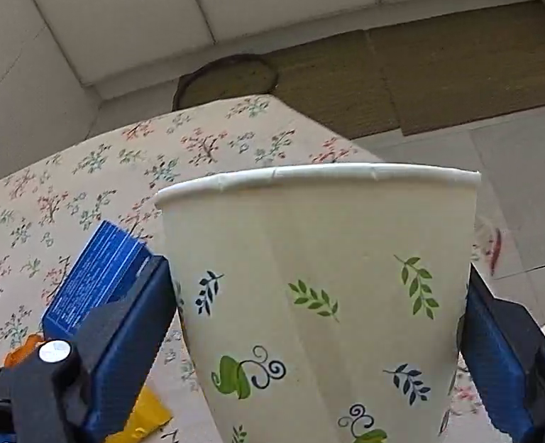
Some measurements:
### Point (x=84, y=79) or point (x=13, y=283): which one is nearer the camera?
point (x=13, y=283)

### How far from the camera would you say point (x=128, y=41) is? I need it in centimetres. Roughly is fine. Just the number.
97

### How far are point (x=189, y=198) and point (x=285, y=59) from each other? I need it in centimetres. Roughly is fine. Just the number.
99

### Tell me which of point (x=285, y=59) and point (x=189, y=198) sits nearer to the lens.
point (x=189, y=198)

### For this image, is the camera closer to point (x=174, y=77) or not, when compared with point (x=162, y=358)? (yes/no)
No

### Estimate the distance that separates point (x=162, y=358) and point (x=84, y=79). I need it in centimetres. Roughly is fine. Just the number.
97

